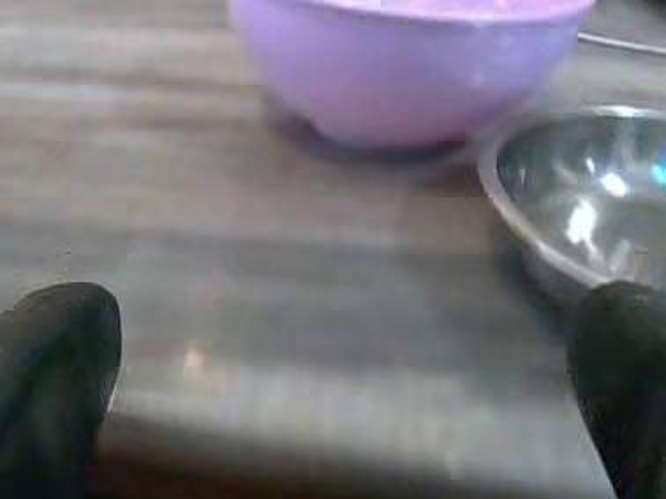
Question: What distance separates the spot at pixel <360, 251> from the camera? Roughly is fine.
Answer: 23 cm.

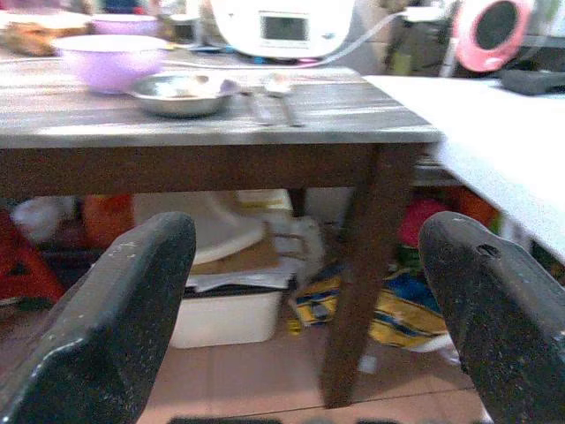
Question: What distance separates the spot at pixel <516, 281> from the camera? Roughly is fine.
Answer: 7 cm.

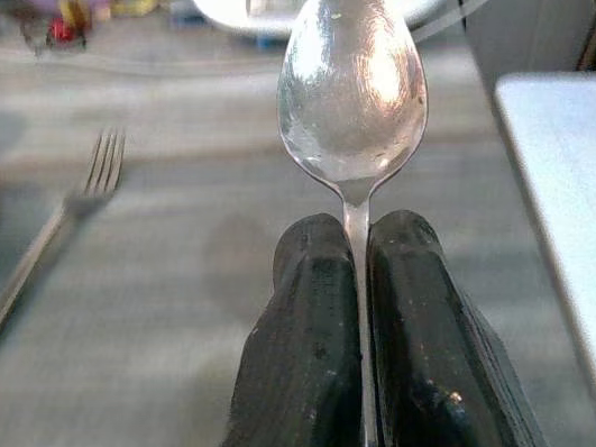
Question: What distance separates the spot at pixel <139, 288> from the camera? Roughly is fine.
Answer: 20 cm.

